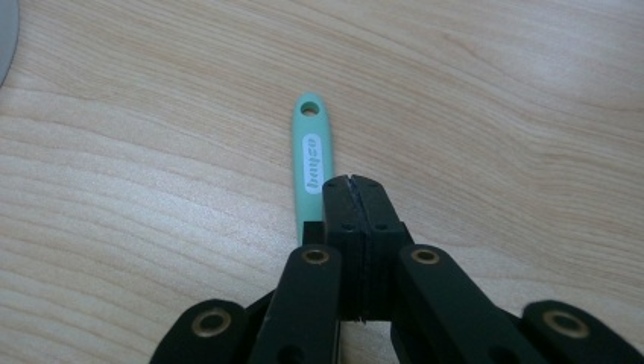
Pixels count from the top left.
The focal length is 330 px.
[request] Where along the depth axis is point (104,246), counting from the camera? Reply in plain English.
[reply] The camera sees point (104,246) at a depth of 11.5 cm.
[request] Given point (542,100) and point (602,287), return the one closer to the camera. Reply in plain English.
[reply] For point (542,100) versus point (602,287), closer to the camera is point (602,287).
[request] Find the mint-green handle. Give the pixel, then the depth in cm. If it isn't there, say "None".
[reply] (310,163), 11.2 cm
